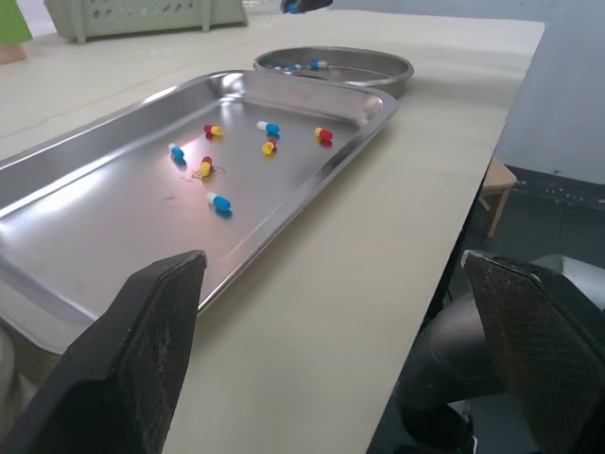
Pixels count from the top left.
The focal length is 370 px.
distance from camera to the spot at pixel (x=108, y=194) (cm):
25.8
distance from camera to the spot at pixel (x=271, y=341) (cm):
16.1
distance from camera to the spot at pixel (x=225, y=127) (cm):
34.2
